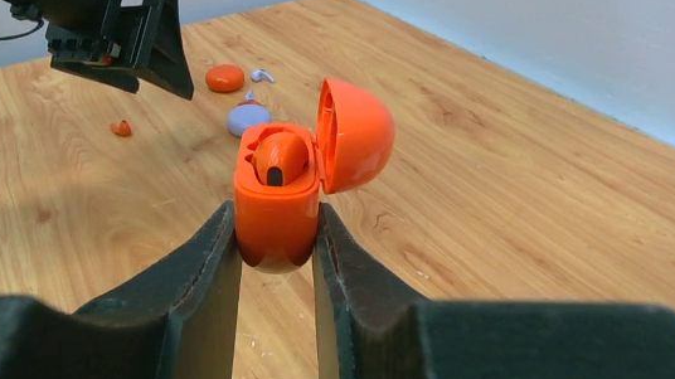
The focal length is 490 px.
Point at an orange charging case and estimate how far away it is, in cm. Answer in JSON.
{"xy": [349, 150], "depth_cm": 10.6}
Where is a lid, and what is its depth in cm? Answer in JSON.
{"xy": [355, 122], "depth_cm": 11.0}
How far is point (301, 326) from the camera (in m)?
0.348
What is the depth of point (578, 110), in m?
0.590
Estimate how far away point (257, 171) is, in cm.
11.5
